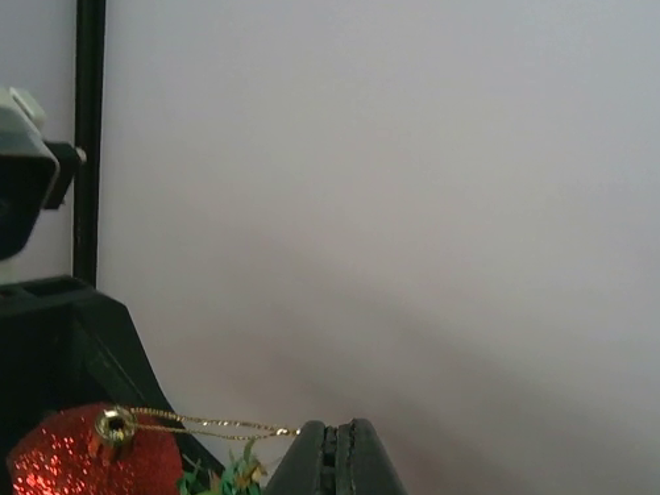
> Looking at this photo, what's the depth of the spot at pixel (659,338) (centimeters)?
approx. 35.5 cm
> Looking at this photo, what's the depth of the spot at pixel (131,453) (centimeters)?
approx. 12.5 cm
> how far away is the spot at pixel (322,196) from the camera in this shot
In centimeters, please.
approx. 53.3 cm
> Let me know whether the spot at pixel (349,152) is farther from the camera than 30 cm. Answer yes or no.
yes
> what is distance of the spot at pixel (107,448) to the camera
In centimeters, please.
approx. 12.1 cm
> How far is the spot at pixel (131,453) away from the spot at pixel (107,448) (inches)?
approx. 0.3 in
